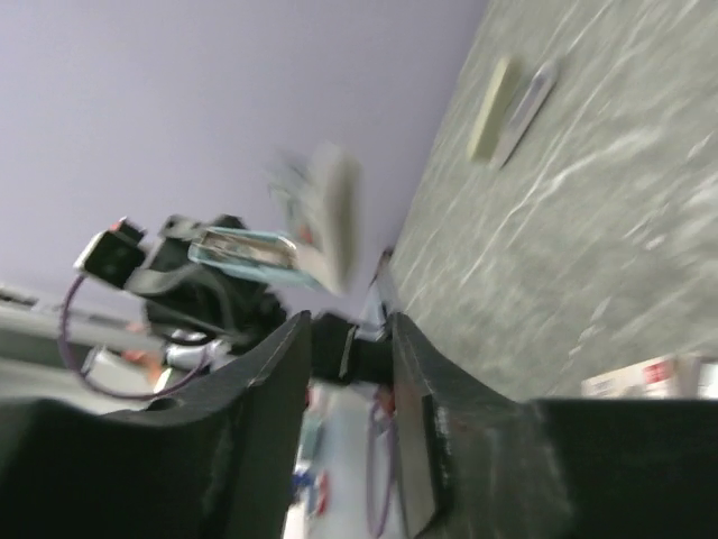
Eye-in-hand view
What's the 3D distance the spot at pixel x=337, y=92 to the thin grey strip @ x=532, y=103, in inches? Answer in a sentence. It comes to 15.4 in.
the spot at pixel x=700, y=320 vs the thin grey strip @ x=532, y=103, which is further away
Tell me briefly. Probably the thin grey strip @ x=532, y=103.
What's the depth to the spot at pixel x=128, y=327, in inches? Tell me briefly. Around 33.2 in.
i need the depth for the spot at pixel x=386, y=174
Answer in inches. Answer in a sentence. Its depth is about 30.7 in.
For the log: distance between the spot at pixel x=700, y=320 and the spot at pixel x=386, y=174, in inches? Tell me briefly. Around 24.1 in.
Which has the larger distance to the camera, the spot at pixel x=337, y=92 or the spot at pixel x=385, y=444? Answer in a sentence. The spot at pixel x=337, y=92 is farther.
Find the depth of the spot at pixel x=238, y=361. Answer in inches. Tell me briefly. Close to 3.9 in.
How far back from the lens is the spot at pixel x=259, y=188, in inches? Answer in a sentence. The depth is 30.5 in.
